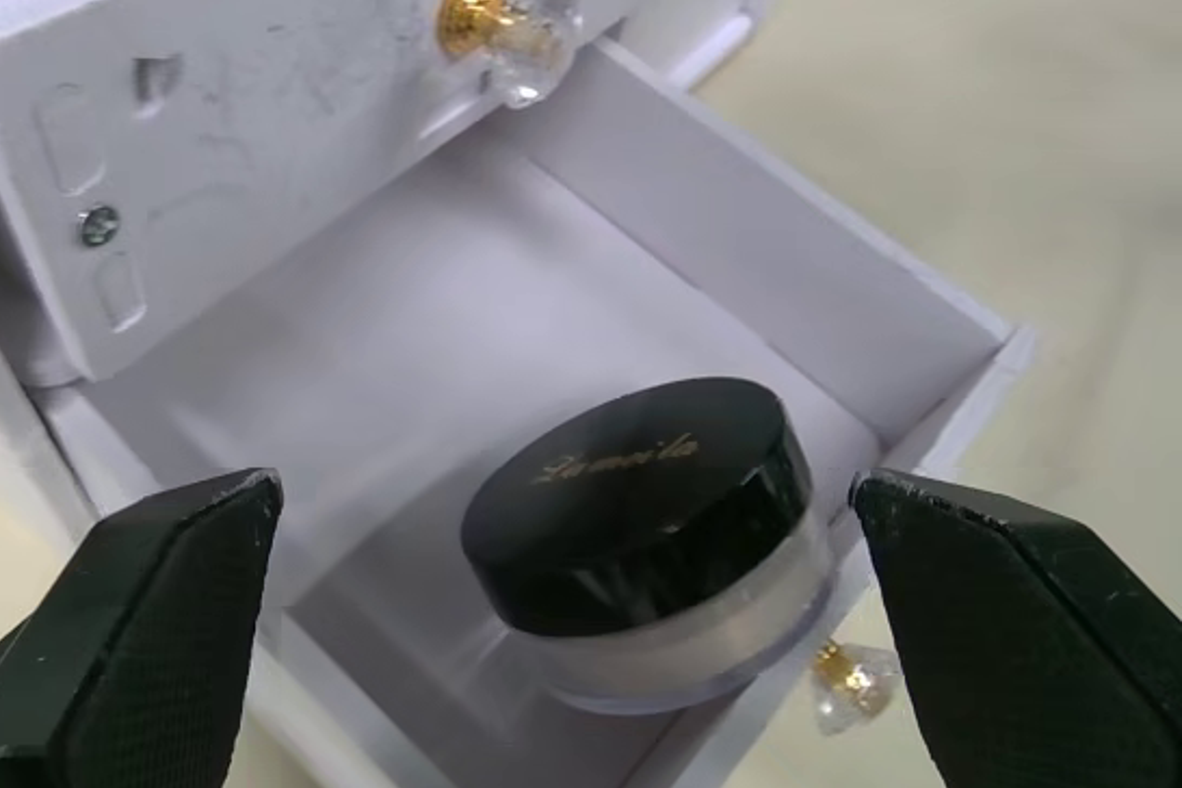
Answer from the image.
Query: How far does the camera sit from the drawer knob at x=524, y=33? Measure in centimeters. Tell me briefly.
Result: In camera coordinates, the drawer knob at x=524, y=33 has a depth of 13.5 centimeters.
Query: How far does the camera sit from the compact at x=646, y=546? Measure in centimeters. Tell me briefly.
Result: In camera coordinates, the compact at x=646, y=546 has a depth of 11.3 centimeters.
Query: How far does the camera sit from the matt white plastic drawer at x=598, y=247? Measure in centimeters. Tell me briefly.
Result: In camera coordinates, the matt white plastic drawer at x=598, y=247 has a depth of 21.3 centimeters.
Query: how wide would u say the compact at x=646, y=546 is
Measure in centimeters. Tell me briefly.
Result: Edge to edge, the compact at x=646, y=546 spans 4.9 centimeters.
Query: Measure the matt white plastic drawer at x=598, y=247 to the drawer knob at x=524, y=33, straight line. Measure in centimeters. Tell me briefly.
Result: Straight-line distance, the matt white plastic drawer at x=598, y=247 to the drawer knob at x=524, y=33: 8.3 centimeters.
